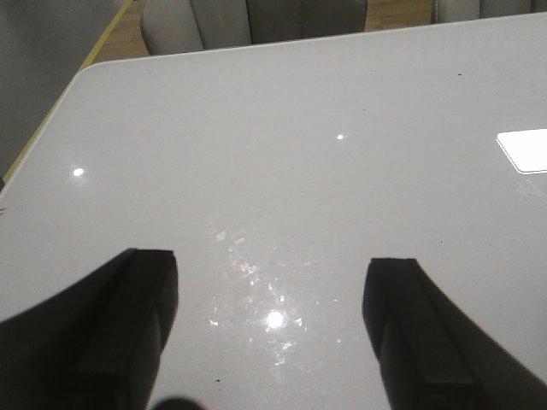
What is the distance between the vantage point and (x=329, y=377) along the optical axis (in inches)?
12.56

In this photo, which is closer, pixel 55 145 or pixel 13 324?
pixel 13 324

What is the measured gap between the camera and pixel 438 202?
43.8 centimetres

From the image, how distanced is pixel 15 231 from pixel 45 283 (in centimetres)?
10.1

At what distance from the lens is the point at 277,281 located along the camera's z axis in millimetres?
388

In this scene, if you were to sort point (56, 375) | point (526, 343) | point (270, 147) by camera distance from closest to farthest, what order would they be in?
point (56, 375), point (526, 343), point (270, 147)

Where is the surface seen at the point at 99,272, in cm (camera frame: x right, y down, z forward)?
(-3.9, 1.9, 9.5)

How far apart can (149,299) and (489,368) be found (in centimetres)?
6.6

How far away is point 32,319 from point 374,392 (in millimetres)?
288

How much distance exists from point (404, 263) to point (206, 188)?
1.332 ft

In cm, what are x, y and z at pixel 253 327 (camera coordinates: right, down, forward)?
(-1.8, 12.0, 35.6)

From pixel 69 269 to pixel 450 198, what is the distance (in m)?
0.397

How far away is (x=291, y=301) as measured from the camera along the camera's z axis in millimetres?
371

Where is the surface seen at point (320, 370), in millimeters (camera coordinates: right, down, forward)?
(35, 142, 324)

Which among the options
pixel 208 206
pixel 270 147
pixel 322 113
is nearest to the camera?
pixel 208 206

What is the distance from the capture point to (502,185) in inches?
17.60

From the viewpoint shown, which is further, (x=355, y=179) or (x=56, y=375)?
(x=355, y=179)

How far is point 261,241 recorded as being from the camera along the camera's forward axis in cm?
42.6

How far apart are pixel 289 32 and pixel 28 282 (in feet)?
2.546

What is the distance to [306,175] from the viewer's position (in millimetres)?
492

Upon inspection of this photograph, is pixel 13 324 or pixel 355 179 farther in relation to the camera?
pixel 355 179

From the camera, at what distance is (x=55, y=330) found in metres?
0.074

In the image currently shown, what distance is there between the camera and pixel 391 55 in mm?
691
